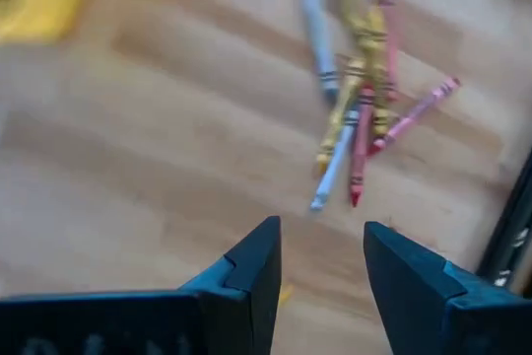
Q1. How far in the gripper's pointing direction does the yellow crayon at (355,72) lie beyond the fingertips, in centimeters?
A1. 15.4 cm

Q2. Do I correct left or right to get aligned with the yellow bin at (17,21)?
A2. Left

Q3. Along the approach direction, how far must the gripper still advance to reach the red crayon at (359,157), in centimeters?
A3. 13.9 cm

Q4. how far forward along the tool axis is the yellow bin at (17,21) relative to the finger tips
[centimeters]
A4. 7.6 cm

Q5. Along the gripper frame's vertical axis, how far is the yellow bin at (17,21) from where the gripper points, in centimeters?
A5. 7.3 cm up

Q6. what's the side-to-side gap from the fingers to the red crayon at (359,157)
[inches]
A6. 1.4 in right

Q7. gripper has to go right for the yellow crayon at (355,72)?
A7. Yes

